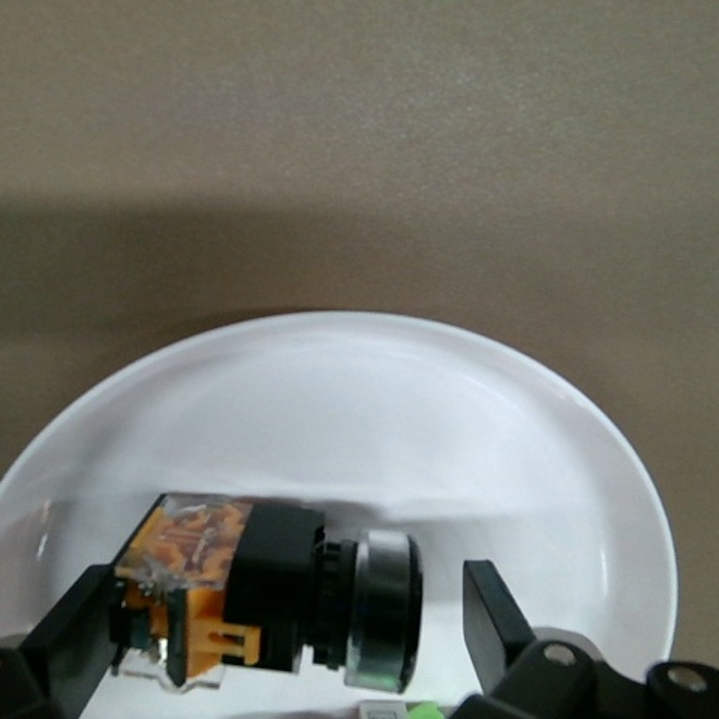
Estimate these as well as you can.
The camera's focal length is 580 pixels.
Prompt: fingers to the orange switch at 267,589 how far
(in cm) Tell me briefly.
Response: 4.7 centimeters away.

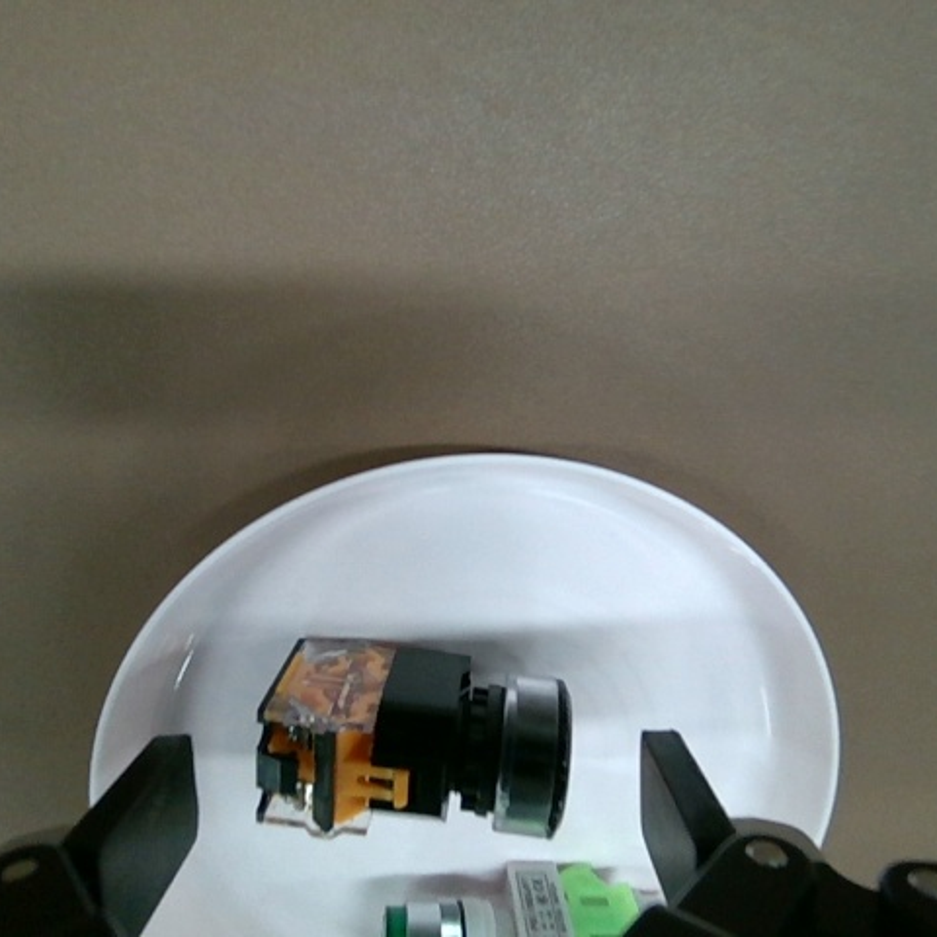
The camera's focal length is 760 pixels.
Prompt: fingers to the black-and-orange switch at 405,734 how far
(in cm) Tell me briefly.
Response: 1.0 centimeters away.

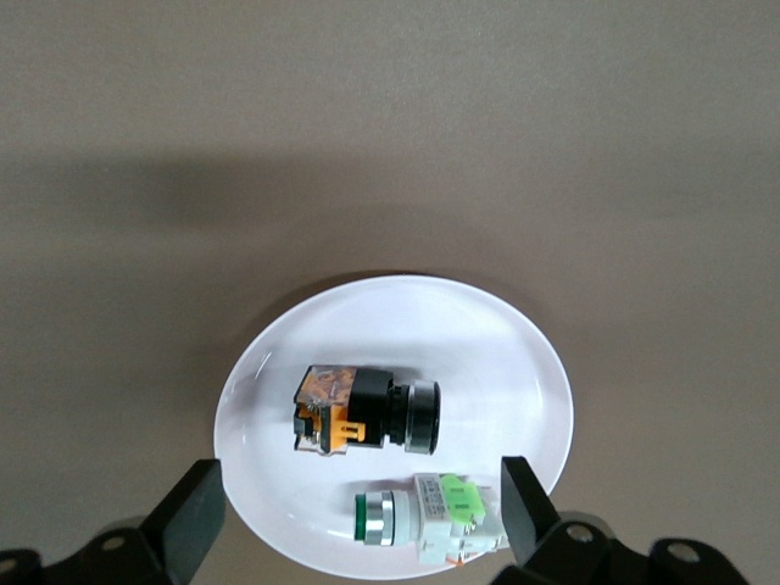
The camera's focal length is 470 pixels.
Prompt: fingers to the orange switch at 366,411 how far
(in cm) Tell me briefly.
Response: 4.7 centimeters away.

